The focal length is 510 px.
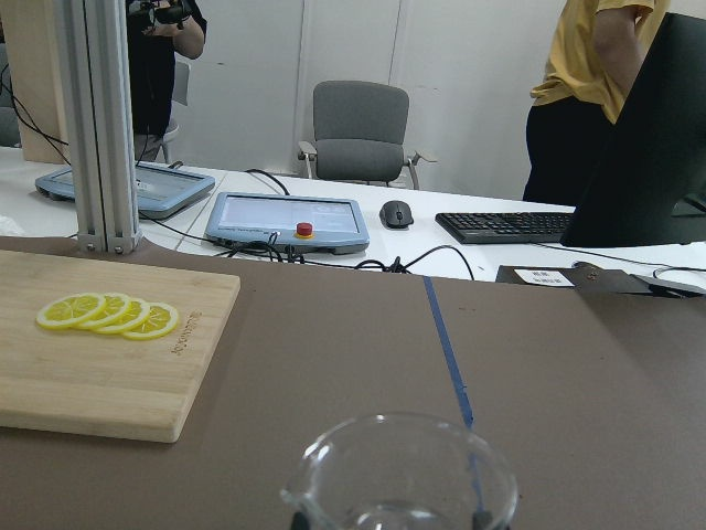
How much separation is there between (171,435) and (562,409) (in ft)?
1.12

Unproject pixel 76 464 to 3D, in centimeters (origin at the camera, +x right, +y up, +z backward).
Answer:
(-19.4, -14.1, -35.6)

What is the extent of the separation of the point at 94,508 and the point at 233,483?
0.290 feet

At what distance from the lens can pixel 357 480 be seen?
9.17 inches

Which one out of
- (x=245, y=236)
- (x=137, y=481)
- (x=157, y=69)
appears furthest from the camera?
(x=157, y=69)

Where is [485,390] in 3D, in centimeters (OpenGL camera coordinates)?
(12.5, -12.0, -48.3)

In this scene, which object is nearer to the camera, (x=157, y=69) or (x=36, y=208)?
(x=36, y=208)

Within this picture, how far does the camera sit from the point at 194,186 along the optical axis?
1076mm

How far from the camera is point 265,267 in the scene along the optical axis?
64.4 cm

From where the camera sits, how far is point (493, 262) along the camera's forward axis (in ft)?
3.24

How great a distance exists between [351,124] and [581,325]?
1.80 meters

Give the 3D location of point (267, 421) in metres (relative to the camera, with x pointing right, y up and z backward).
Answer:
(-0.071, -0.128, -0.415)

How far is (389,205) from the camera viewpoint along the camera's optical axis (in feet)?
3.66

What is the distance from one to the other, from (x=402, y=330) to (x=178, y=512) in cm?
29.3

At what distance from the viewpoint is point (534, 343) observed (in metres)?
0.57

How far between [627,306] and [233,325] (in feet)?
1.66

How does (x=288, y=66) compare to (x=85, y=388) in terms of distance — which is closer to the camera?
(x=85, y=388)

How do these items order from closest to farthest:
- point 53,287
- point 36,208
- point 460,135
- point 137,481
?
1. point 137,481
2. point 53,287
3. point 36,208
4. point 460,135

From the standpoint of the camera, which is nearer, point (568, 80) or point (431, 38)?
point (568, 80)

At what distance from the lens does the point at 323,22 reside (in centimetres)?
225.6

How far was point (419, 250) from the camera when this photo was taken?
3.283ft

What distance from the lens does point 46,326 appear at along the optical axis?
1.484 feet

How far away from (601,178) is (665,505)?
436 millimetres
